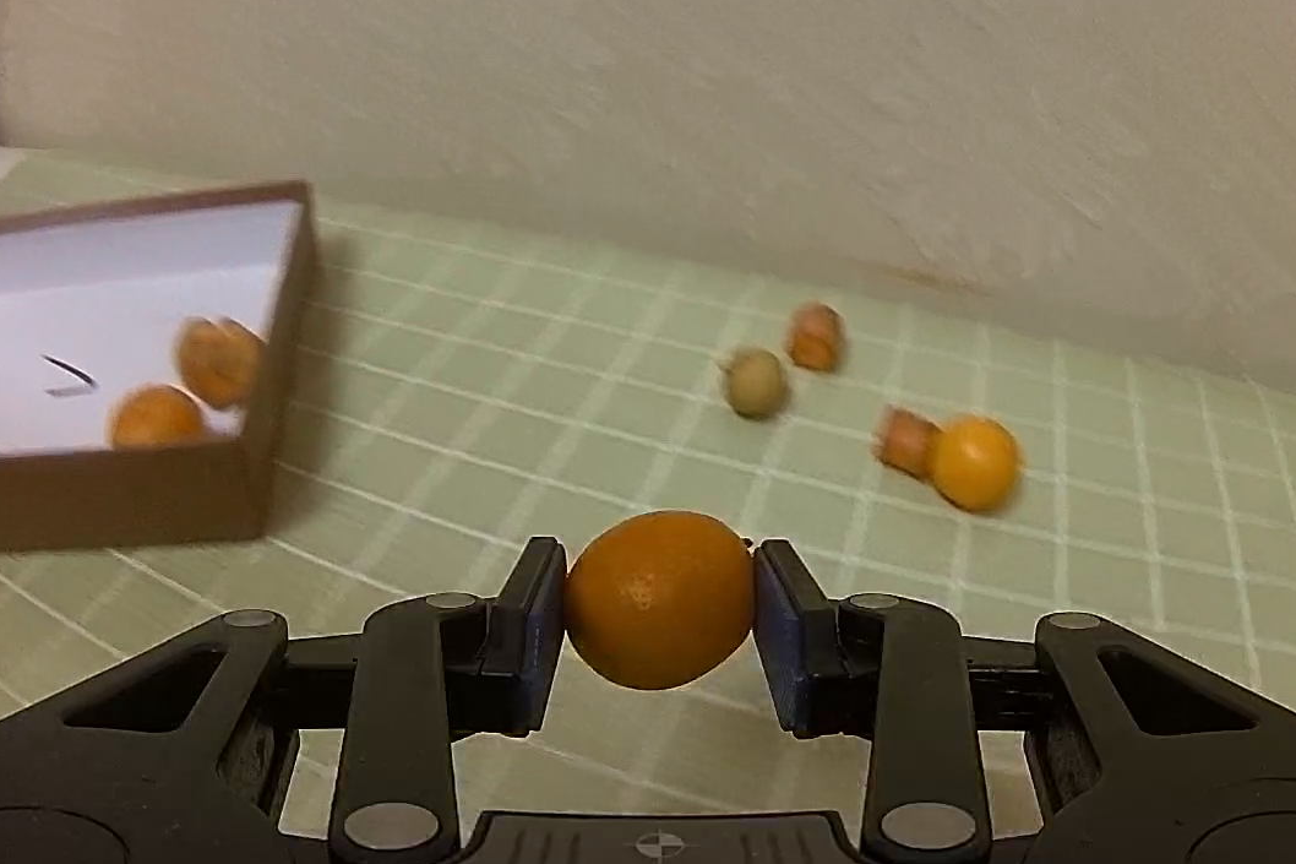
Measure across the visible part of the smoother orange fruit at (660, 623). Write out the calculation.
Physical size ~ 2.7 cm
Edges: (660, 511), (660, 690)
Size in the image = 690 - 511 = 179 px
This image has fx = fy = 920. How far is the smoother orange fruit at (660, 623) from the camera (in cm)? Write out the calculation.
Depth = focal length * physical size / size in the image = 920 * 2.7 / 179 = 13.9 cm
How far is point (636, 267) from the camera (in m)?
0.461
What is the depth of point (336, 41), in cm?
50.0
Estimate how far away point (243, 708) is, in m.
0.071
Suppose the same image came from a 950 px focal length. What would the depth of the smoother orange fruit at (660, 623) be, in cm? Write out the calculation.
Depth = focal length * physical size / size in the image = 950 * 2.7 / 179 = 14.3 cm
